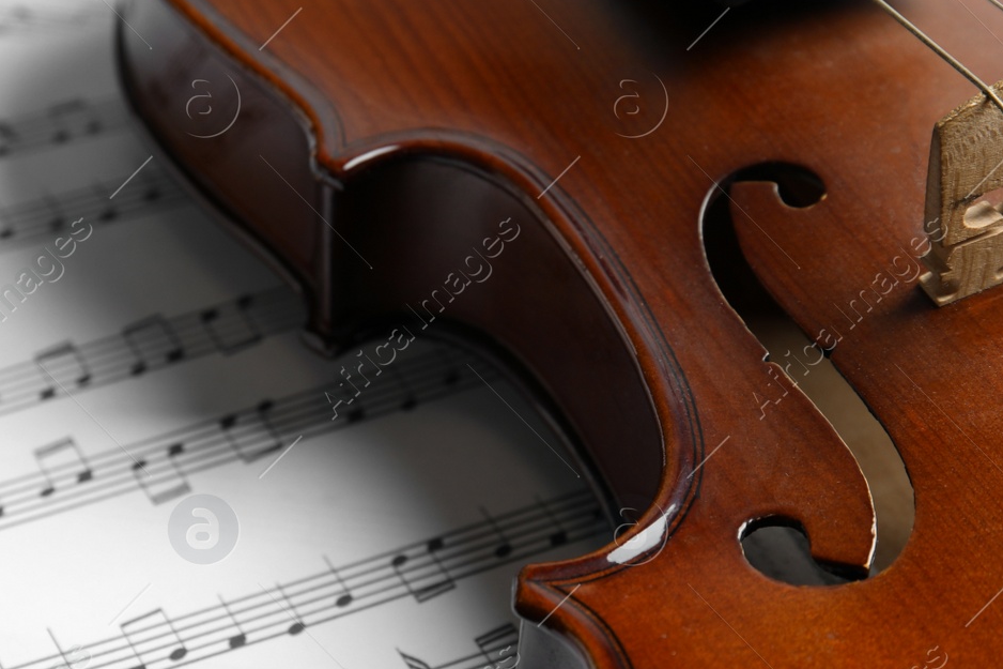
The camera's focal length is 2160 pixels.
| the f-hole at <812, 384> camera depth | 24.2 centimetres. |
